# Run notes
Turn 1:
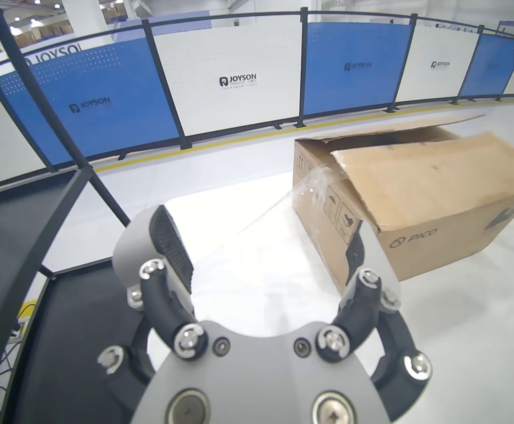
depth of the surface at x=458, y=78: 100.8 inches
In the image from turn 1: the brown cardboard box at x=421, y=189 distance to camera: 8.4 inches
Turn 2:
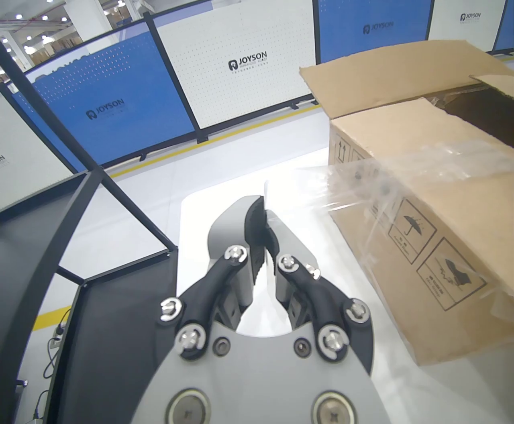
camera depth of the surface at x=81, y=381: 17.7 inches
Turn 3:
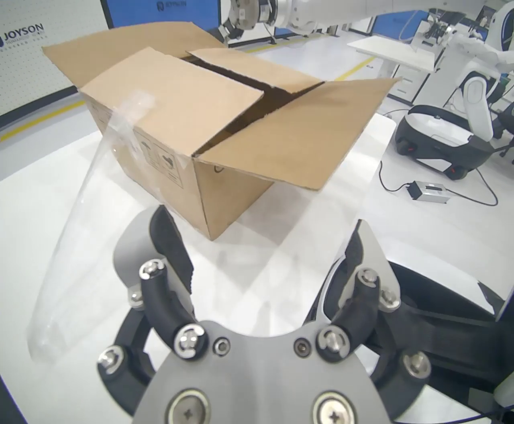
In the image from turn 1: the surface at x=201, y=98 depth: 81.1 inches
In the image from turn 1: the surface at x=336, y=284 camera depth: 12.0 inches
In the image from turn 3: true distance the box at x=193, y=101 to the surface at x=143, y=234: 7.7 inches
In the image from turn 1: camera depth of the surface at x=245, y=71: 79.4 inches
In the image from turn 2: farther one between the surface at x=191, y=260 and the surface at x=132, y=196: The surface at x=132, y=196
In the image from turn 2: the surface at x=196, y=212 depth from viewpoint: 16.2 inches
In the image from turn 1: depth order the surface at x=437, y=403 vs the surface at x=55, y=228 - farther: The surface at x=55, y=228
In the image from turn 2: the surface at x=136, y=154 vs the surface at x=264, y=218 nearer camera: The surface at x=264, y=218
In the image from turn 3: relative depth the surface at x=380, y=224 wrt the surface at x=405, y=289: 22.0 inches
